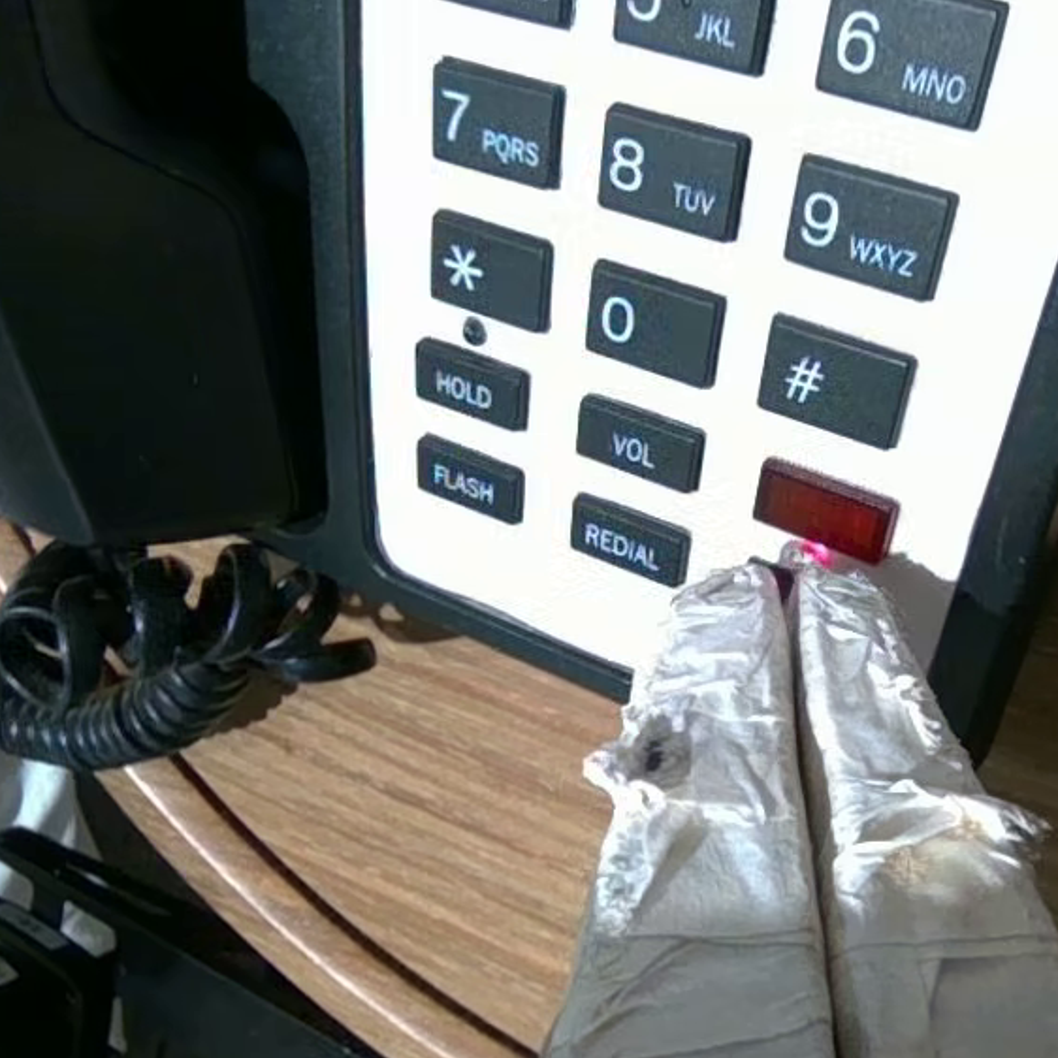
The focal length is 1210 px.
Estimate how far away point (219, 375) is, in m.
0.140
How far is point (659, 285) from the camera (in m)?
0.121
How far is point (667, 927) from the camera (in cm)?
8.0
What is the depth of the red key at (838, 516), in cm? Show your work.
Physical size ≈ 1.4 cm
Opposite edges: (760, 486), (888, 535)
Apparent size = √((888 − 760)² + (535 − 486)²) = 137 px
Depth = focal length × physical size / apparent size = 1210 × 1.4 / 137 = 12.4 cm
